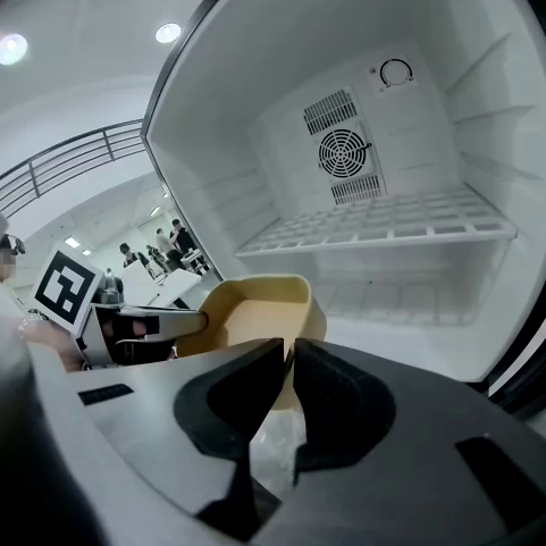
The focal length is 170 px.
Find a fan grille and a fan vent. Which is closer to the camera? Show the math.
Fan grille: at (344, 149), depth: about 24.1 cm
Fan vent: at (367, 187), depth: about 27.1 cm
Compare the depths: 24.1 < 27.1
Closer: fan grille
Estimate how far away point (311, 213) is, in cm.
34.2
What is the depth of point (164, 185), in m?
0.22
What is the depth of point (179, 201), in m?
0.23
